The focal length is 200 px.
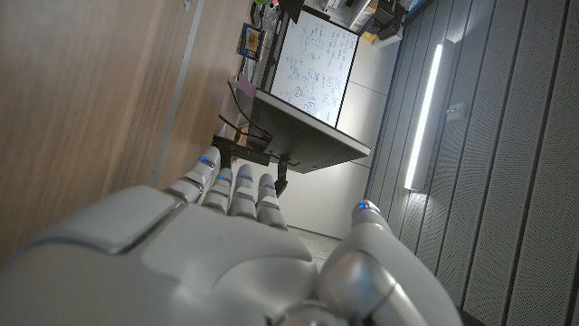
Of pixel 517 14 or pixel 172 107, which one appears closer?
pixel 172 107

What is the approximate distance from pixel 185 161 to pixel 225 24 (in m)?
0.252

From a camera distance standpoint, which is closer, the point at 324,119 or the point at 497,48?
the point at 497,48

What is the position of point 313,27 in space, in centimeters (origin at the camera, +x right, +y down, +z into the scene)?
(28.9, -134.5, 208.2)

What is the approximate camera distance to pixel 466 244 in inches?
51.50

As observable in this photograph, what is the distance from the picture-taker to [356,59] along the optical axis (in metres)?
2.473

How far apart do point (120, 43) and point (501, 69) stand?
206.1 centimetres

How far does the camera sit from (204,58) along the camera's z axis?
1.058 feet

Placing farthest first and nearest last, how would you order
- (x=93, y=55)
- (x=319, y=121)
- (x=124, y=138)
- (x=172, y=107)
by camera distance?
1. (x=319, y=121)
2. (x=172, y=107)
3. (x=124, y=138)
4. (x=93, y=55)

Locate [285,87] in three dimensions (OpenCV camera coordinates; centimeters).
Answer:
(-0.2, -76.3, 205.7)

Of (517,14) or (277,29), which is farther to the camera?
(277,29)

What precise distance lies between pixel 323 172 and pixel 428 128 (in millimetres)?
1105

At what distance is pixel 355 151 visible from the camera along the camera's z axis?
0.604 m

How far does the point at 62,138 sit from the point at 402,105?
2645mm

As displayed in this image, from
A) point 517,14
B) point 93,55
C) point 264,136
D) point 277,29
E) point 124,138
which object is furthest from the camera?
point 277,29

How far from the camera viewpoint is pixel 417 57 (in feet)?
7.230

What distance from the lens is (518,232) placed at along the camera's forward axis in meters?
1.077

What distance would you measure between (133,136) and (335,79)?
7.303 feet

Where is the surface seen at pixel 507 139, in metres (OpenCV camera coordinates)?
(1.364, -0.164, 1.230)

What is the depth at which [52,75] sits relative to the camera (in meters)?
0.108

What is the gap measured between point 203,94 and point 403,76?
2650mm

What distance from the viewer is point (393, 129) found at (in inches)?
90.60

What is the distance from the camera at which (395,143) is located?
86.04 inches
